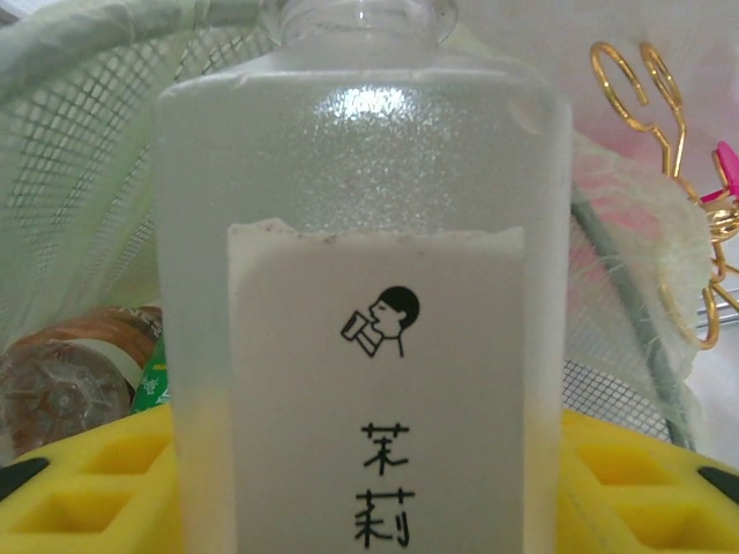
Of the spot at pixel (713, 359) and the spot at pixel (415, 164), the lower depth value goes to the spot at pixel (415, 164).
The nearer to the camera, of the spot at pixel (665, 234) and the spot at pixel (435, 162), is the spot at pixel (435, 162).
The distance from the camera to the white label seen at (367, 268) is 0.054 meters.
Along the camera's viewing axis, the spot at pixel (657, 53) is 0.306 meters out.
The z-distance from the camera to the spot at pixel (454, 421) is 0.054 meters.
